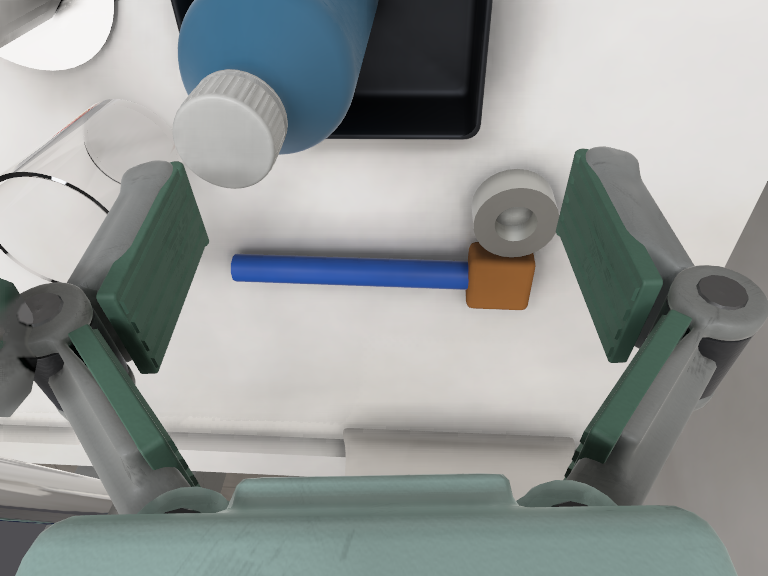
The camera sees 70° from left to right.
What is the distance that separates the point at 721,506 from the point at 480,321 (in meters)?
0.727

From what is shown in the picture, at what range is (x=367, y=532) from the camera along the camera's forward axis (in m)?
0.055

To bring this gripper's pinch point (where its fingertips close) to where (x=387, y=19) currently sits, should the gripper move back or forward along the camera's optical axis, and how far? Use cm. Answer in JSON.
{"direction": "forward", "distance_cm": 15.0}

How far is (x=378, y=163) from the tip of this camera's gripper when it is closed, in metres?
0.216

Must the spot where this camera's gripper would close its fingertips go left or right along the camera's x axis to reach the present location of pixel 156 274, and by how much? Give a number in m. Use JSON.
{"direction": "left", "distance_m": 0.046}

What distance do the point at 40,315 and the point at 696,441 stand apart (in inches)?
43.17

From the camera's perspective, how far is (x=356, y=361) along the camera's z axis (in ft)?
1.546

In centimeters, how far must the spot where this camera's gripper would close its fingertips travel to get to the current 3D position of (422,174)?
21.9

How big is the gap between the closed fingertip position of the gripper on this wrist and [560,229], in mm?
46

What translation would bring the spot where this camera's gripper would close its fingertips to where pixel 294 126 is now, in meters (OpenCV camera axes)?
(-0.028, -0.031, 0.043)

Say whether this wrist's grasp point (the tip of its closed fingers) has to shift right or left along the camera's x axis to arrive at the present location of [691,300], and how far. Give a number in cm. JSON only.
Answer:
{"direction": "right", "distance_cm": 5.2}

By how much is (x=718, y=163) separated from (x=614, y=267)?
27.7cm

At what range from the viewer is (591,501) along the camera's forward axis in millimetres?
69

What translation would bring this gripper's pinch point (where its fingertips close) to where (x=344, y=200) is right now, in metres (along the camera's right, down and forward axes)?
(-0.025, -0.037, 0.229)

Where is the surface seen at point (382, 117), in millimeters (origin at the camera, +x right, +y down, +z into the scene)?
(-1, -90, 291)

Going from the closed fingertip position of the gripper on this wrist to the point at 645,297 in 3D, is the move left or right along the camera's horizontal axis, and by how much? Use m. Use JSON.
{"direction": "right", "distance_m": 0.048}

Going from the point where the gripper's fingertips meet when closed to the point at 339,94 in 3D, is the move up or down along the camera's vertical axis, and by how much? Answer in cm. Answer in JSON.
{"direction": "up", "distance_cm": 4.3}

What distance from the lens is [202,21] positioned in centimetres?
16.8

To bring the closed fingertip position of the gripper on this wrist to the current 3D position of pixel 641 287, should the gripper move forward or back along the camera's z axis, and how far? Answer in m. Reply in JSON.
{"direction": "back", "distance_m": 0.037}

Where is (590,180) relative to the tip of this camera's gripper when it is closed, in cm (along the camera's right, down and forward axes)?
(4.6, -0.2, -1.6)
